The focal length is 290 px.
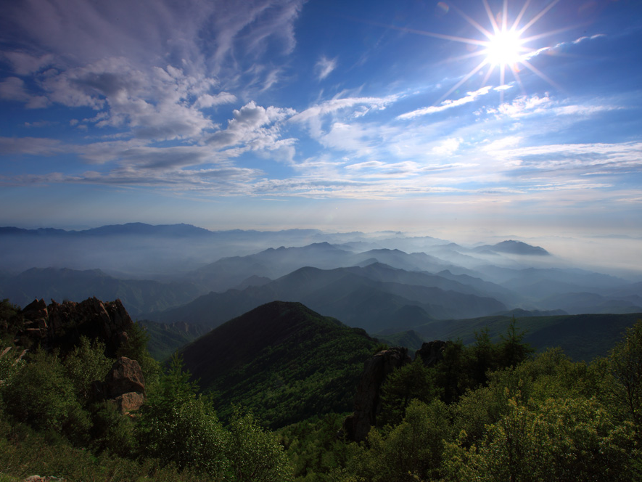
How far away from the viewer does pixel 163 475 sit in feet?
46.0

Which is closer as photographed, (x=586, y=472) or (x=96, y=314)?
(x=586, y=472)

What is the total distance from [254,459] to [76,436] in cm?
1203

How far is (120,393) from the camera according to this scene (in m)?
25.0

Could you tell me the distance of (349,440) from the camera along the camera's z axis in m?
42.7

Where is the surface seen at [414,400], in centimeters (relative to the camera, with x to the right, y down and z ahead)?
(987, 1721, 3136)

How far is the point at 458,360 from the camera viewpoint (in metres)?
45.8

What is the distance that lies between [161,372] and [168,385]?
21.7 m

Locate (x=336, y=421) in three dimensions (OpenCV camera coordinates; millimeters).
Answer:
(2363, 31970, 50649)

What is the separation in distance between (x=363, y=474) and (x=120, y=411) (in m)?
21.1

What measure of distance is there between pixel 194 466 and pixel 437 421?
19541 millimetres

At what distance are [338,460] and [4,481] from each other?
108 feet

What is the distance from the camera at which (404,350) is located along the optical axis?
50165 millimetres

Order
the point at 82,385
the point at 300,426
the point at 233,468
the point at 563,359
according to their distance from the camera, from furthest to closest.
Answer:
the point at 300,426, the point at 563,359, the point at 82,385, the point at 233,468

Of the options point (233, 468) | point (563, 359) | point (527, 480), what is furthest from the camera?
point (563, 359)

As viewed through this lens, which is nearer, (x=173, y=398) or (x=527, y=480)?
(x=527, y=480)

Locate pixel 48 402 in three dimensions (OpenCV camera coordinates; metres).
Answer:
(-18.00, 10.65, 17.74)

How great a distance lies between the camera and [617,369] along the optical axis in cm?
2735

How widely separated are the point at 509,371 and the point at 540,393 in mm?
9969

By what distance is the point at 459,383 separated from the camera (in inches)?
1670

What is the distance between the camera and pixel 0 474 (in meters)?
10.4

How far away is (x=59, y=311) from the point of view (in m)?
35.9

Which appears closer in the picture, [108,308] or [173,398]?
[173,398]
